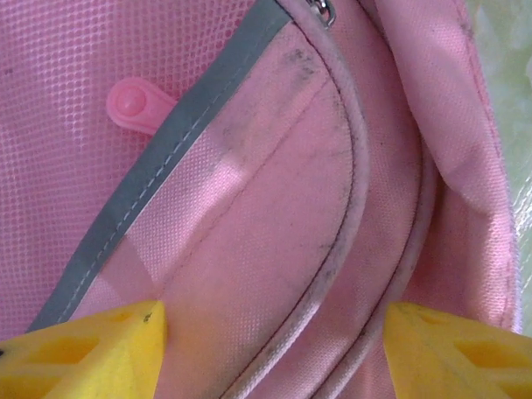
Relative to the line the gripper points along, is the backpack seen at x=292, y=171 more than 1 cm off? Yes
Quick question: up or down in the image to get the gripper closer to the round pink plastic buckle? up
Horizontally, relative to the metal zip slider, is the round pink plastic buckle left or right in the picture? left
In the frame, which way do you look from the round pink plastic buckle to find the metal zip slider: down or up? up
